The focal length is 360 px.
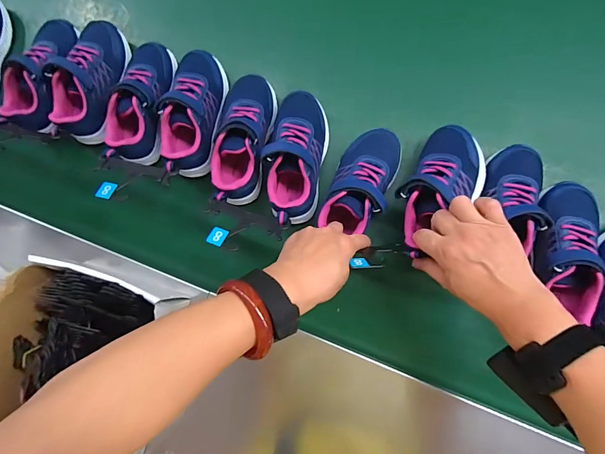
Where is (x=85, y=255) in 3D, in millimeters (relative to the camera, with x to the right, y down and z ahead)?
(-335, 44, 554)

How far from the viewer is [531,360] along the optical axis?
0.289 m

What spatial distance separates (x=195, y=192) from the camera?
0.510 meters

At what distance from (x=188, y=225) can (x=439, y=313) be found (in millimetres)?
362

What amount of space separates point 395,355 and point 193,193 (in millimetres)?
350

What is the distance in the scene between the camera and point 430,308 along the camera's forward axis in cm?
46.0

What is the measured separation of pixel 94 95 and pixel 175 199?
0.576 ft

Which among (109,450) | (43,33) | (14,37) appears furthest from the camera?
(14,37)

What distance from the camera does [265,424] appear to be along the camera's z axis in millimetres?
578

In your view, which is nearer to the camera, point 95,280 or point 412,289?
point 95,280

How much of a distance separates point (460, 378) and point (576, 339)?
0.192 m

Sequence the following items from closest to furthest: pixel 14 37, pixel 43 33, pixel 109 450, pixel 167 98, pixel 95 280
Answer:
1. pixel 109 450
2. pixel 95 280
3. pixel 167 98
4. pixel 43 33
5. pixel 14 37

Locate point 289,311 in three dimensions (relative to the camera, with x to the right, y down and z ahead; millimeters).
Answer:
(-10, 71, 301)

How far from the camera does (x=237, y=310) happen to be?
28.3 cm

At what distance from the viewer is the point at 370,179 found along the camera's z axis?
429 mm

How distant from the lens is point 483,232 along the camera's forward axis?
1.098 ft

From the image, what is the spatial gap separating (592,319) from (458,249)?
19.2cm

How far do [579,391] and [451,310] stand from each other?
19.3cm

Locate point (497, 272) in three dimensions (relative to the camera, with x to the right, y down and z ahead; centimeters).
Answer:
(17.3, 4.1, 31.9)

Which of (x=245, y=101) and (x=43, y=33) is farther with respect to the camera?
(x=43, y=33)

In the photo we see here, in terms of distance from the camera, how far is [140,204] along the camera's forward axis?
529mm

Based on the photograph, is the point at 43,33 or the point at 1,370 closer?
the point at 1,370

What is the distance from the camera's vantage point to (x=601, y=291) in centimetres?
38.1
